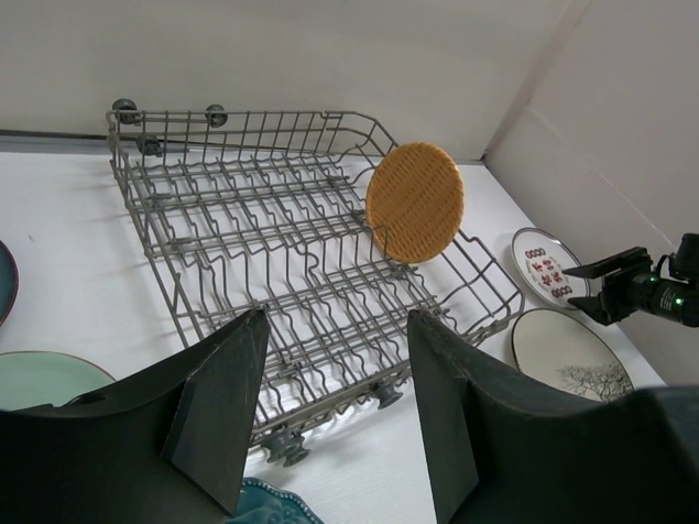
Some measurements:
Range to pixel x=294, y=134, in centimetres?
75.0 cm.
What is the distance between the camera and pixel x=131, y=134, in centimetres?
59.5 cm.
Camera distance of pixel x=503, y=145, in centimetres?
101.8 cm.
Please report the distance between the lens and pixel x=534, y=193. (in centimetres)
95.7 cm.
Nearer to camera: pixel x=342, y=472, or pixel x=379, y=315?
Pixel x=342, y=472.
